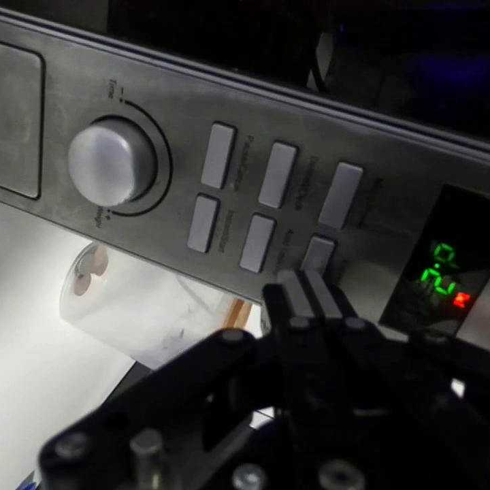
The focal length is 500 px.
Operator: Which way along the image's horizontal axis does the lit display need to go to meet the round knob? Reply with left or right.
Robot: left
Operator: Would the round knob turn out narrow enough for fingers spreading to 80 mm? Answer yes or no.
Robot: Yes.
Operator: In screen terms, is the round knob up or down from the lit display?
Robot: up
